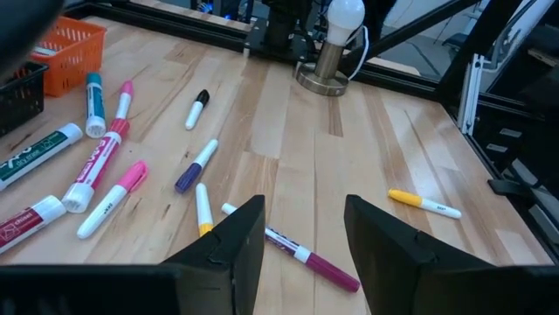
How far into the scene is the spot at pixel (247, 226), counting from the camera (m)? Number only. 0.078
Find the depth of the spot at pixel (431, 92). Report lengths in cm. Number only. 58.2
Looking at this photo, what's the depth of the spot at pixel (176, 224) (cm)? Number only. 24.5
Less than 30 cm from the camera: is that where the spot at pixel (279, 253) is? Yes.
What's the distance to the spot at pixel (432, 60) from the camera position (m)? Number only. 3.530
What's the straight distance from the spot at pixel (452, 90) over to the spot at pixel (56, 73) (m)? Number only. 0.649
